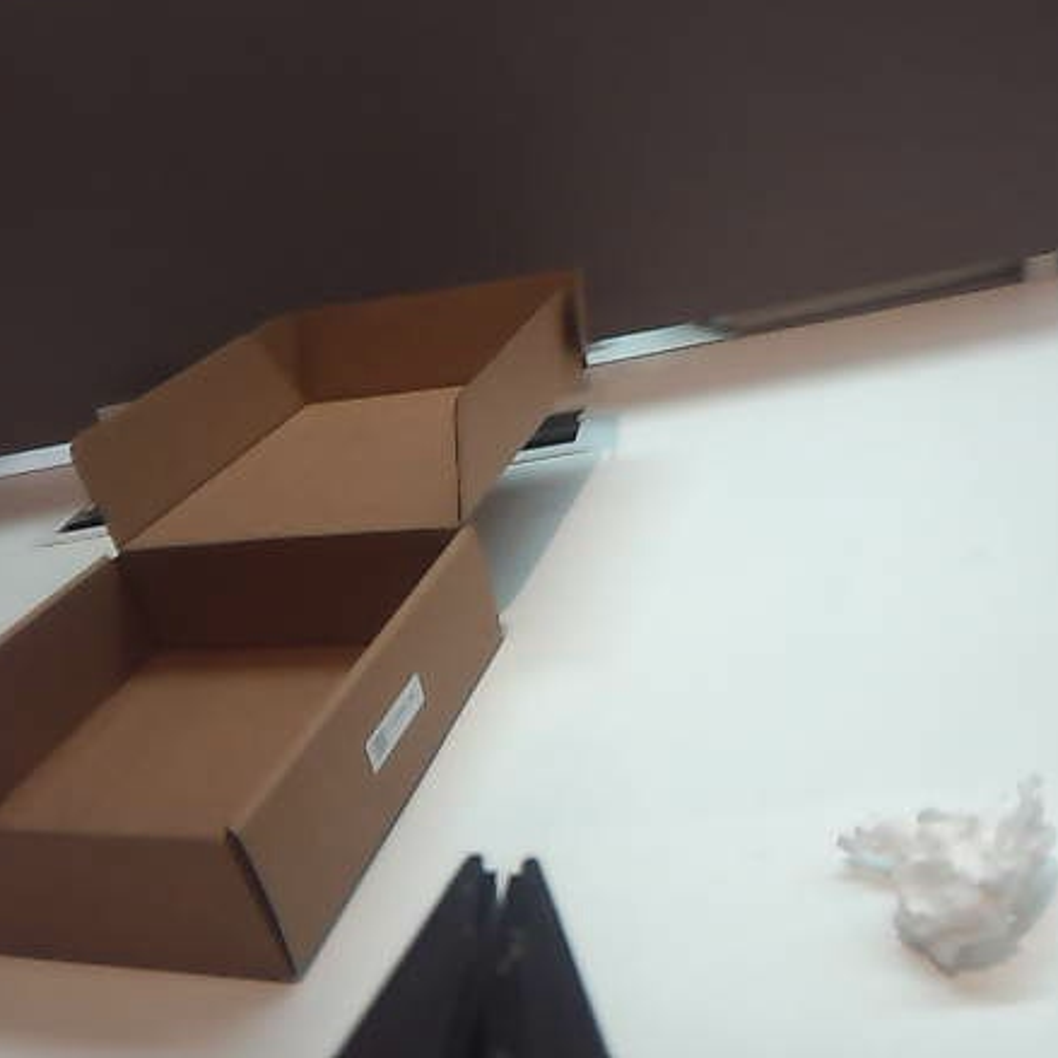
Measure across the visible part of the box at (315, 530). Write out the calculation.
True size ≈ 40.9 cm
Endpoints: (10, 953), (495, 283)
Size in pixels = √((495 - 10)² + (953 - 283)²) = 827 px
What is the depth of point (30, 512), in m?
0.81
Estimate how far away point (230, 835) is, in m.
0.33
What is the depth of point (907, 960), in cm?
30.9
